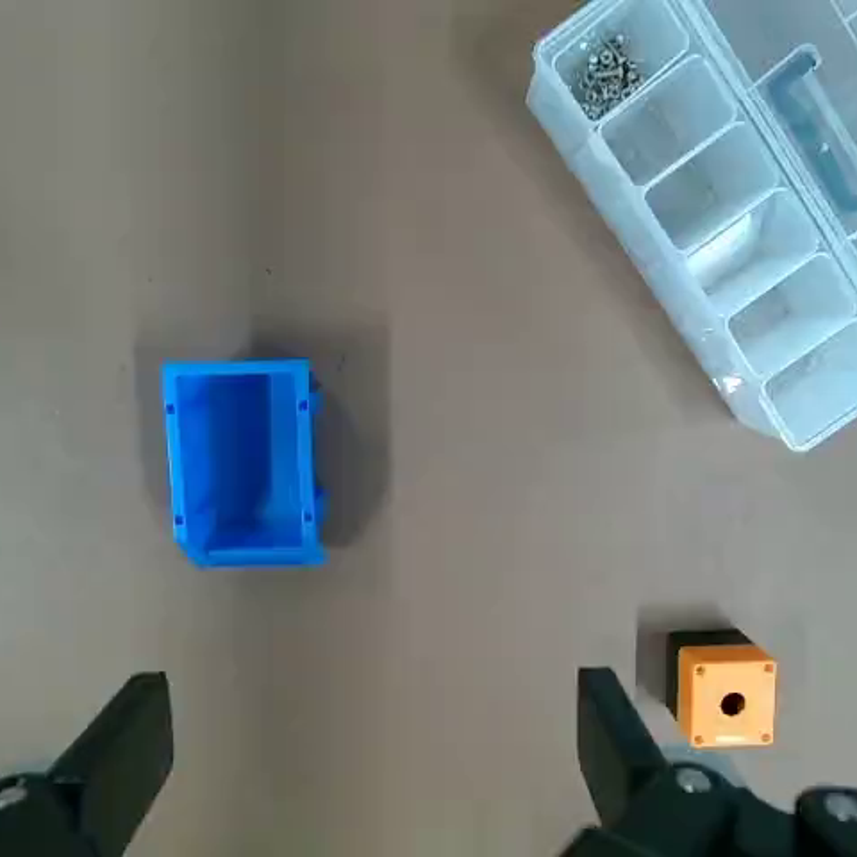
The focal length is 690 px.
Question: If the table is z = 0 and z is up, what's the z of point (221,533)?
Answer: 0.018 m

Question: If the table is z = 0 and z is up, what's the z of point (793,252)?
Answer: 0.081 m

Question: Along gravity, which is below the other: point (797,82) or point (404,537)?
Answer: point (404,537)

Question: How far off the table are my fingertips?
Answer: 0.460 m

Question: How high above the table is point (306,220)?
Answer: 0.000 m

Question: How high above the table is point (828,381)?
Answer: 0.073 m

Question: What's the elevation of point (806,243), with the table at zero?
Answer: 0.089 m

